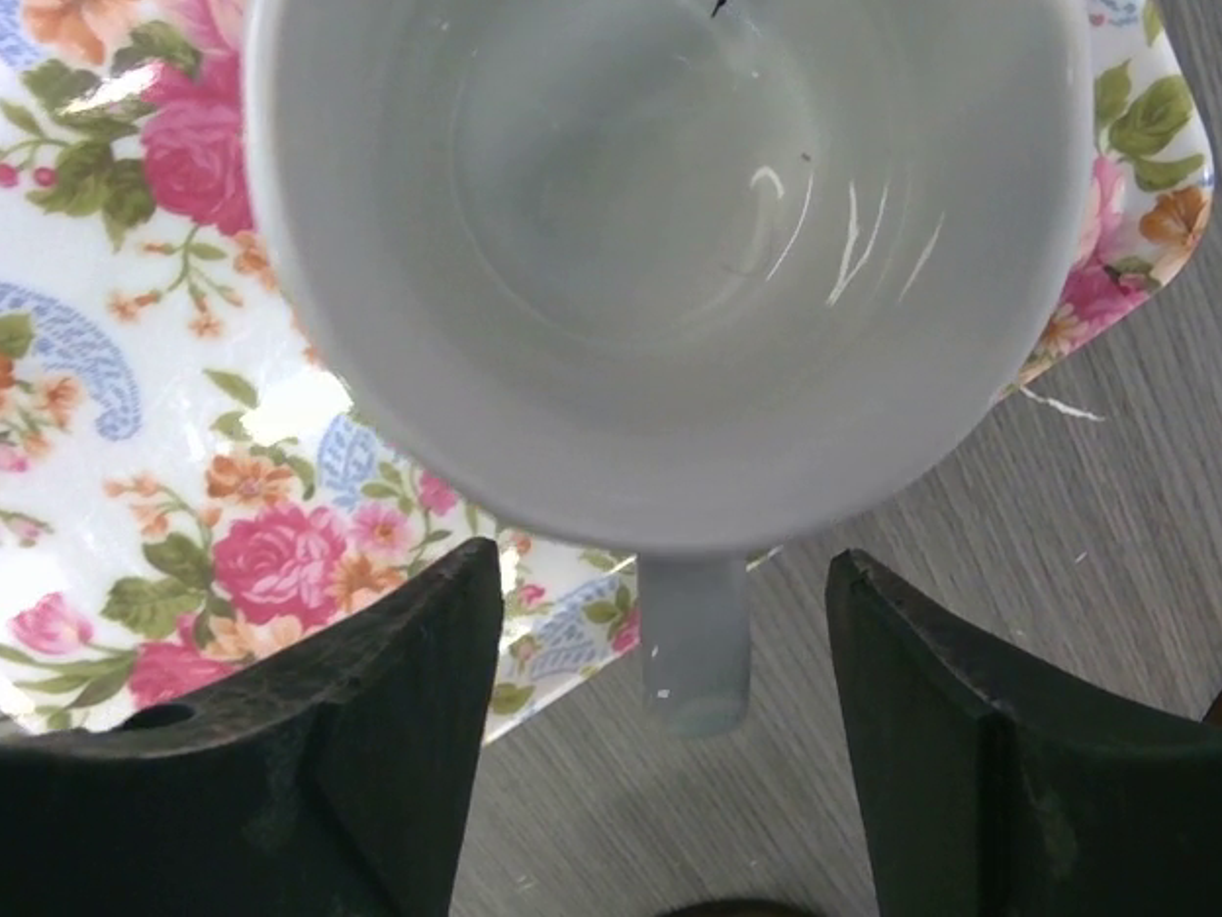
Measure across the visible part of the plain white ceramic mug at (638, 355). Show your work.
True span ≈ 7.7 cm
Edge pixels: (326, 355), (1025, 355)
Span in the image = 1025 − 326 = 699 px
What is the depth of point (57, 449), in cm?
17.7
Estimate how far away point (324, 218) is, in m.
0.087
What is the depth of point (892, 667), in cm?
10.0
